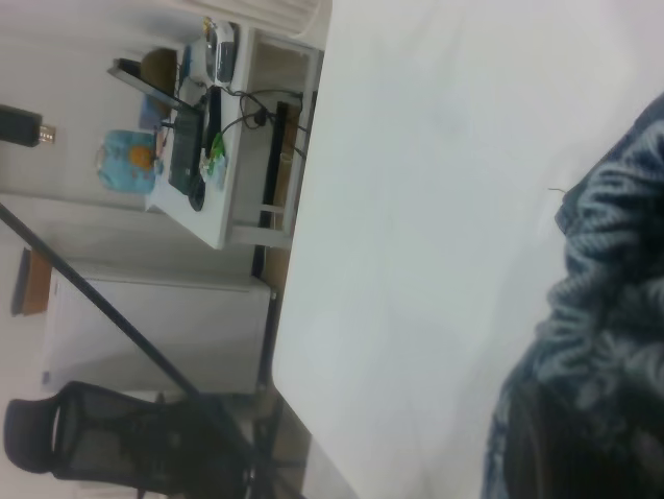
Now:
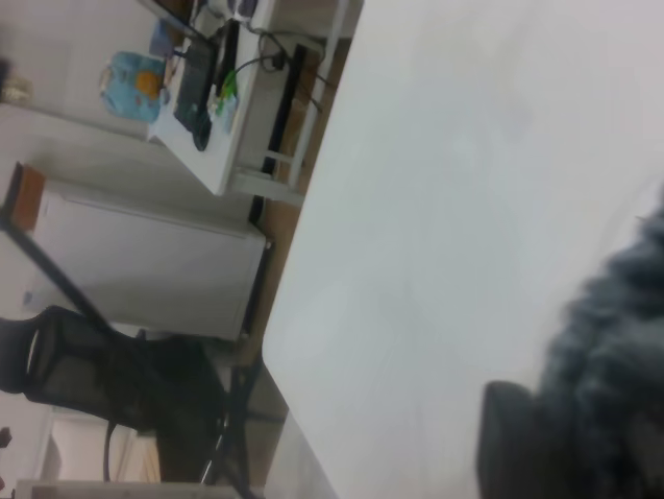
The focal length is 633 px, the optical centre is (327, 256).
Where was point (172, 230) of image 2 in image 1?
[179, 293]
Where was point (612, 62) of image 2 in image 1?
[522, 70]
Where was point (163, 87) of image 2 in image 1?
[156, 158]
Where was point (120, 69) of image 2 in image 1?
[113, 147]
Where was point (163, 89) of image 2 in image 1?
[156, 160]
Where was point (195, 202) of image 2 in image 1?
[198, 263]
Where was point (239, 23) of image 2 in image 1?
[220, 88]
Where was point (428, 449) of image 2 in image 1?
[425, 425]
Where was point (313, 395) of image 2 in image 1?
[323, 405]
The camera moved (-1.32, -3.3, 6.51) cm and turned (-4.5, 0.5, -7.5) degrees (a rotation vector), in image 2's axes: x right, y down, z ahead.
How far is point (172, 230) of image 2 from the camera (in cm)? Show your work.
In image 1: (179, 293)
Lens distortion: small
Corrected for the turn = (179, 293) rotated by (4.5, -0.5, 7.5) degrees = (173, 223)
Shift in y = 223 - 230 = -7 px, too small to triangulate
Depth by eye ≈ 262.9 cm
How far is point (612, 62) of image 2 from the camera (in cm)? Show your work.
In image 1: (522, 70)
Lens distortion: small
Corrected for the turn = (522, 70) rotated by (4.5, -0.5, 7.5) degrees = (547, 43)
Shift in x = 547 - 612 = -65 px
Pixels from centre = 547 - 327 = 220 px
Depth = (focal length · move right - pixels from centre · move ahead) / shift = (633 · (-1.32) - 220 · 6.51) / (-65) = (-835.56 - 1432.2) / (-65) = -2267.76 / (-65) = 34.9 cm
